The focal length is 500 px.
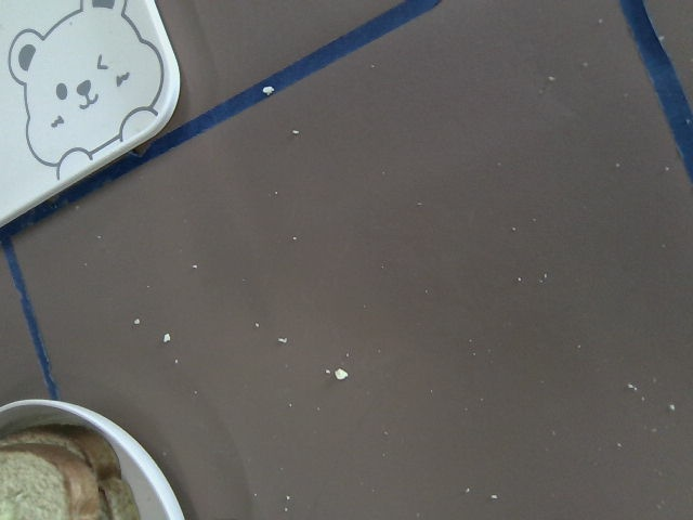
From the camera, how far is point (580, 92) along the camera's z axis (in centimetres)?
22.6

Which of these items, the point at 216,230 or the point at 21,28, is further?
the point at 21,28

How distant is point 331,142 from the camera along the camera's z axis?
0.27 metres

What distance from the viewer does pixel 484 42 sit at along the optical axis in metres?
0.24

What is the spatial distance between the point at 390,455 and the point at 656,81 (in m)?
0.22

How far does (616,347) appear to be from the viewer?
0.747 feet

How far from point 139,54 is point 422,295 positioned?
0.723 feet

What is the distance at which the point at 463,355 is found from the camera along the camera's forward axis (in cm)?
25.1

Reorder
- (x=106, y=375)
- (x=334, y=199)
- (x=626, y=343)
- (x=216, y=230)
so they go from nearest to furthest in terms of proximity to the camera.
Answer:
(x=626, y=343)
(x=334, y=199)
(x=216, y=230)
(x=106, y=375)

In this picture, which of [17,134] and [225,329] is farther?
[17,134]

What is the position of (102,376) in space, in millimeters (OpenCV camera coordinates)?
(-161, 78, 329)

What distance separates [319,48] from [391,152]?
69 millimetres

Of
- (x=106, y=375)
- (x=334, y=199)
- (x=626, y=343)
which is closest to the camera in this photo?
(x=626, y=343)

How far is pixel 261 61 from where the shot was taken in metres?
0.28

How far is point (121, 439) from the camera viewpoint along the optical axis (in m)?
0.30

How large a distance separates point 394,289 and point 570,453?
11.4cm

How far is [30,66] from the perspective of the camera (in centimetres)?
32.9

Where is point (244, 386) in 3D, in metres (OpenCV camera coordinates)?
(-0.061, 0.075, 0.294)

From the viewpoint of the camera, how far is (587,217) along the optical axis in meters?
0.23

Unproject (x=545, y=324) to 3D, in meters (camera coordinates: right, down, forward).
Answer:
(0.093, 0.031, 0.237)

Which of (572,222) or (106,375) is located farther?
(106,375)

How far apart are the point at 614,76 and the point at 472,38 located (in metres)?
0.07

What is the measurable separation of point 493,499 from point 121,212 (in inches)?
10.60
